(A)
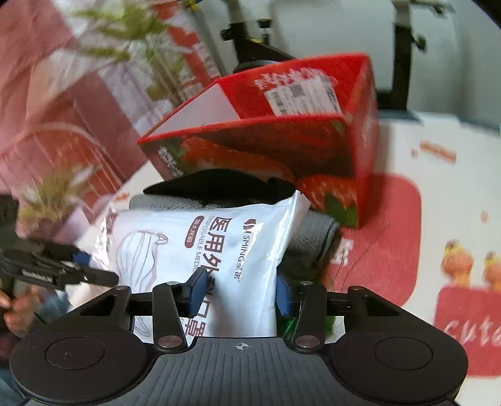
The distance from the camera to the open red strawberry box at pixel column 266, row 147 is 19.9 cm.
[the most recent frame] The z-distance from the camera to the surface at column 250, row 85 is 38.8 cm.
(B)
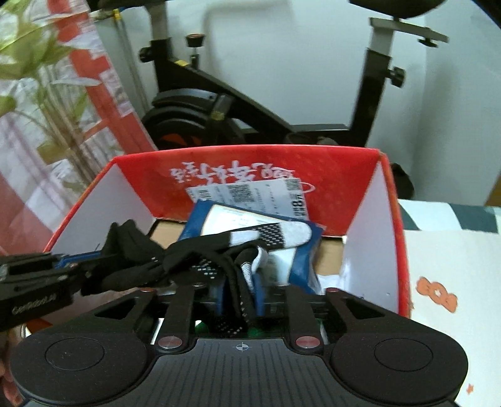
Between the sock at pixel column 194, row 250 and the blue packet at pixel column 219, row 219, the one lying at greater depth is the blue packet.
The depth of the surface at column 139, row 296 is 8.6 cm.
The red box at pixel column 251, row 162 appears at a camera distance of 20.6 cm.
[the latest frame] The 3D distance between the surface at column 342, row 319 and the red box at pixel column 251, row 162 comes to 16.3 cm.
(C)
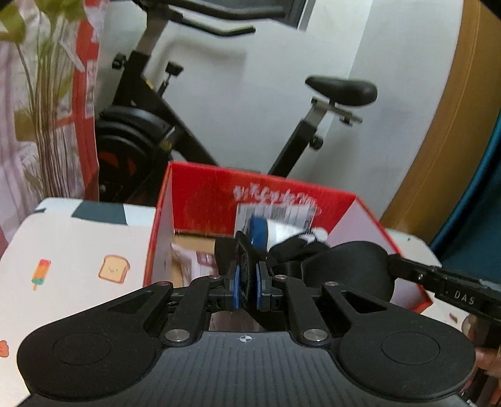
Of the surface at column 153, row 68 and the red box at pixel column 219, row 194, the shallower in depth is the red box at pixel column 219, row 194.
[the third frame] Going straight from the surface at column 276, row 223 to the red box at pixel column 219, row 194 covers 8.9 cm.
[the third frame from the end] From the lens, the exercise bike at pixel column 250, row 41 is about 67.2 cm away.
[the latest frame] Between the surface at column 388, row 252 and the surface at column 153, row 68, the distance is 97.6 cm.
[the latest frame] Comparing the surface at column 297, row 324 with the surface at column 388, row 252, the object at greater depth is the surface at column 388, row 252.
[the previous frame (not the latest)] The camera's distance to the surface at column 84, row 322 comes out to 6.0 cm.
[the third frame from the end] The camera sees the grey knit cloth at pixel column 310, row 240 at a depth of 20.5 cm.
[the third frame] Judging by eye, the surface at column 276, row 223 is 32.9 cm from the camera.
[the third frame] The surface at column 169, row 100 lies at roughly 84.9 cm from the camera.
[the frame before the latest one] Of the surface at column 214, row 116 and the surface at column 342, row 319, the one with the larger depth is the surface at column 214, row 116.
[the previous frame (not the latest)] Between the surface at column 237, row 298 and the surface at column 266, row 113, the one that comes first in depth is the surface at column 237, row 298.
